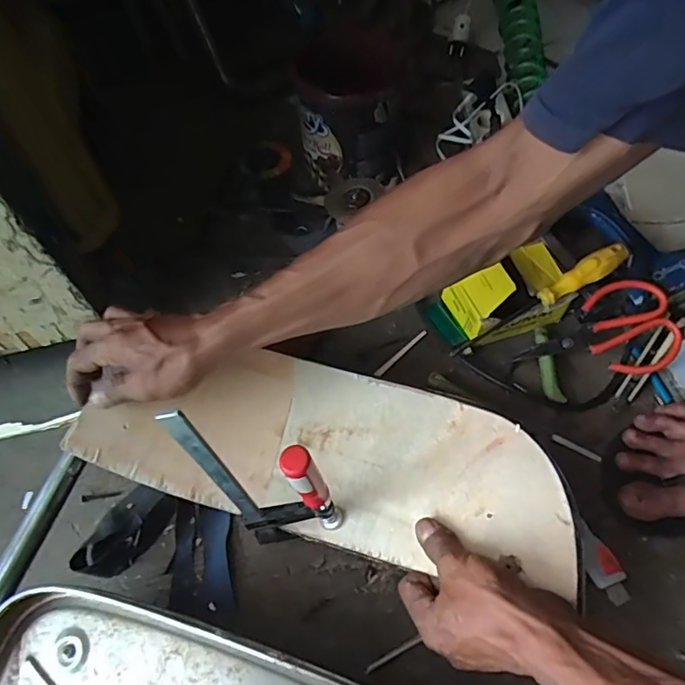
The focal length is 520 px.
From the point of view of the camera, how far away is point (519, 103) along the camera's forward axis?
772 millimetres

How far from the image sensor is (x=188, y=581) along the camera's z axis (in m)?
0.462

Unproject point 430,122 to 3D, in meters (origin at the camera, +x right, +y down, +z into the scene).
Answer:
(0.132, -0.333, 0.803)

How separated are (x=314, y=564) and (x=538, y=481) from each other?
0.210 m

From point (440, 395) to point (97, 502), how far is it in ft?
1.147

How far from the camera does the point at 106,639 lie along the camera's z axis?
37.2 cm

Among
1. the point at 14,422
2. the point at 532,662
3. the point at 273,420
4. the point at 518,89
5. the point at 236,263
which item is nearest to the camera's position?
the point at 532,662

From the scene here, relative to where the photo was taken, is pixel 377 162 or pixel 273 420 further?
pixel 377 162

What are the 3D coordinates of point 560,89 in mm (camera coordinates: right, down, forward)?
(127, -148, 314)

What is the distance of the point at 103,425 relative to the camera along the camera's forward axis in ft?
1.454

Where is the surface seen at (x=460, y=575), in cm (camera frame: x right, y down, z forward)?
(7.8, 15.5, 35.1)

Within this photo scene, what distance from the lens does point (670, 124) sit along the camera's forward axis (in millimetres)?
288

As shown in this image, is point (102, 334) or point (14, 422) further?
point (14, 422)

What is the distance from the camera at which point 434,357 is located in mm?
598

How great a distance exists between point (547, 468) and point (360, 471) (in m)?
0.157

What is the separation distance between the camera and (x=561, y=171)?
0.328m

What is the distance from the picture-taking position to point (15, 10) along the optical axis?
597 millimetres

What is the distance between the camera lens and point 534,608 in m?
0.314

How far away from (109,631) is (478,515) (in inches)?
11.56

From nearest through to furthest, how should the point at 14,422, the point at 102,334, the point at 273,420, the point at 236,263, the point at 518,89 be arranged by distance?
1. the point at 102,334
2. the point at 273,420
3. the point at 14,422
4. the point at 236,263
5. the point at 518,89

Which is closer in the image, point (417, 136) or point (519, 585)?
point (519, 585)

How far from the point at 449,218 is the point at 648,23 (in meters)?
0.149

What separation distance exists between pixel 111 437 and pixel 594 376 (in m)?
0.487
